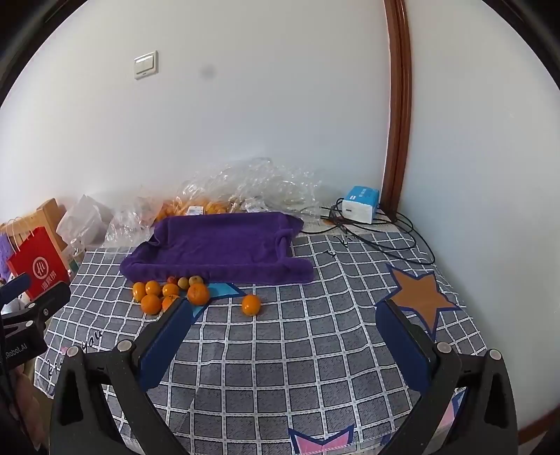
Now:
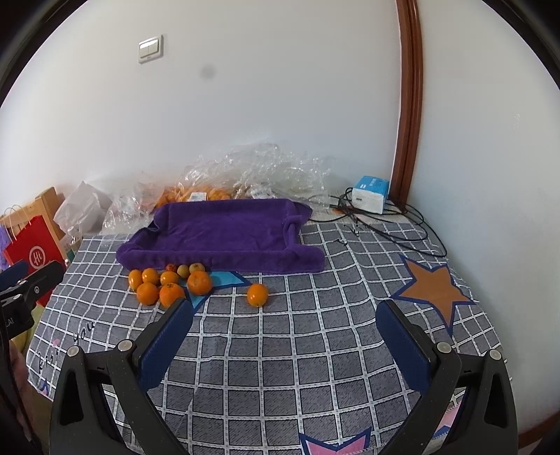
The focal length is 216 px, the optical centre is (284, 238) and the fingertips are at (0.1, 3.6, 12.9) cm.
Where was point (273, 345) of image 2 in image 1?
[266, 350]
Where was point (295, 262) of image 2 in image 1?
[286, 273]
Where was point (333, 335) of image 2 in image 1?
[319, 340]
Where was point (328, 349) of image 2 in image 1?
[315, 353]
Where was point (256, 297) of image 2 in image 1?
[250, 306]
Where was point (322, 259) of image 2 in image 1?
[311, 270]
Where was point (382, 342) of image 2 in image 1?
[365, 347]
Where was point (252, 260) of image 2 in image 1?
[246, 272]
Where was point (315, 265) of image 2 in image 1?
[304, 276]
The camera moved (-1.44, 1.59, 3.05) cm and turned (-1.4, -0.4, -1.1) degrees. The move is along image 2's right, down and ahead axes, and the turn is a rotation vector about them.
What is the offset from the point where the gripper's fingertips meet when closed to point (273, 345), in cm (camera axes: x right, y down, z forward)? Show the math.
In image 1: (266, 350)
Lens distortion: too large to triangulate
Estimated depth ≈ 25.6 cm
Right of the camera ≈ -1.4 cm
Down from the camera ≈ 13.9 cm
Offset = (right, down, depth) − fingertips = (-1.4, 13.9, 25.6) − (0.1, 3.6, 12.9) = (-1.5, 10.3, 12.7) cm
Would closing now pinch that exact spot? no
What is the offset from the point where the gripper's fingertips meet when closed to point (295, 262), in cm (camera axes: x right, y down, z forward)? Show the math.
In image 1: (286, 273)
Lens distortion: small
Corrected for the turn = (286, 273) rotated by (1.4, 0.4, 1.1) degrees = (287, 268)
Parallax in x = 287 − 295 = -8 px, too small to triangulate
Estimated depth ≈ 36.3 cm
Right of the camera = (x − centre x) × depth / focal length = (295 − 284) × 36.3 / 216 = 1.8 cm
Down from the camera = (y − centre y) × depth / focal length = (262 − 238) × 36.3 / 216 = 4.0 cm
Offset = (right, down, depth) − fingertips = (1.8, 4.0, 36.3) − (0.1, 3.6, 12.9) = (1.7, 0.4, 23.4) cm
Would closing now pinch that exact spot? no
